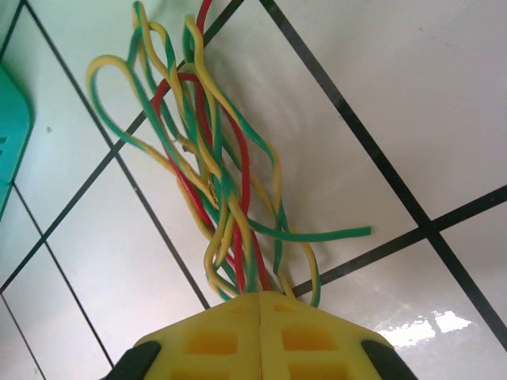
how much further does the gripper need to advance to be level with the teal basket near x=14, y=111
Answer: about 10.5 cm
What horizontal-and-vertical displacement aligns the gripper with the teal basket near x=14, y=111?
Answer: 13.4 cm to the left, 3.7 cm up
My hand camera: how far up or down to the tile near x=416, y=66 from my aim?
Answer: 6.5 cm up
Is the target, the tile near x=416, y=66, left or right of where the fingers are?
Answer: right
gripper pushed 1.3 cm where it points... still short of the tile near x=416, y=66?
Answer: yes
